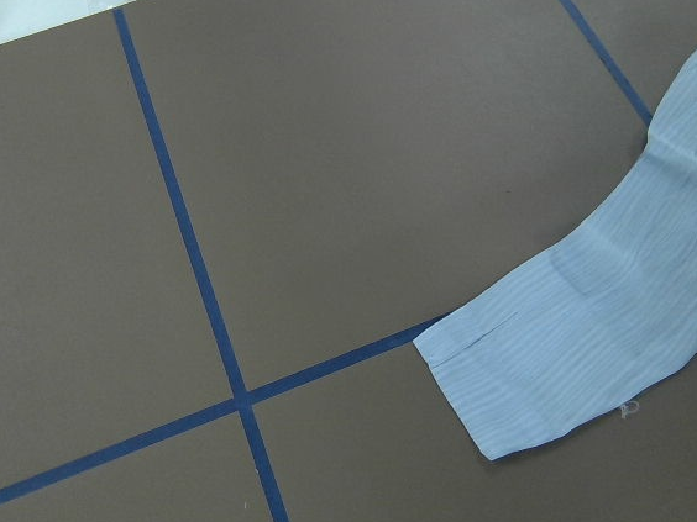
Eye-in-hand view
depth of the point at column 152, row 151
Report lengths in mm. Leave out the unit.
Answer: 498
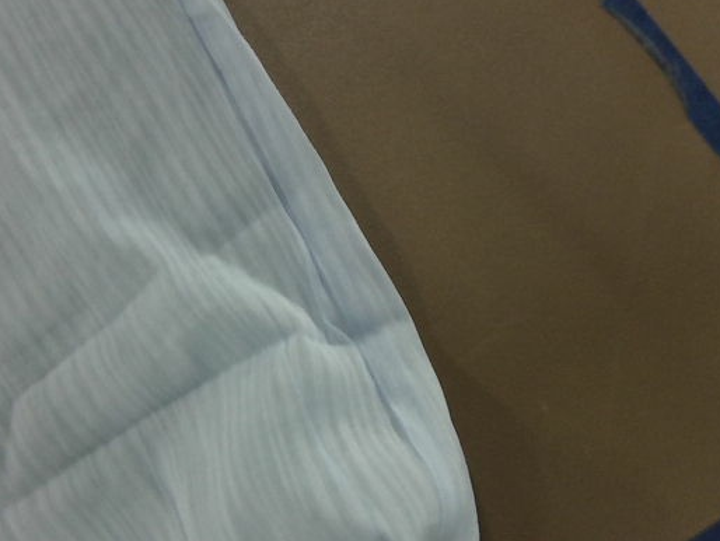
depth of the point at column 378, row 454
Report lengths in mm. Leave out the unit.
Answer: 166
